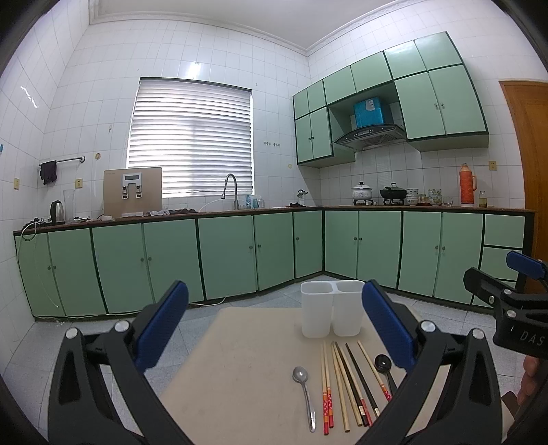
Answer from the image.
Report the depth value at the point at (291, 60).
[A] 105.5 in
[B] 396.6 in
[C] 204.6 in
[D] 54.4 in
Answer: [A]
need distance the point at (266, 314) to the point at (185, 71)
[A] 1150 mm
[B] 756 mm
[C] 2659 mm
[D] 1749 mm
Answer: [C]
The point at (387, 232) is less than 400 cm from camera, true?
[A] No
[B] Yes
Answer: [B]
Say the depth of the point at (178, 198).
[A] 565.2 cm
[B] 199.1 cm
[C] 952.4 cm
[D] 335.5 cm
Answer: [B]
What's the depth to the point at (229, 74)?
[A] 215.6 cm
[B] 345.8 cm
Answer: [A]
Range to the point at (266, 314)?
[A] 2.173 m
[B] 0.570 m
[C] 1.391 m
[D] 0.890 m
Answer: [B]
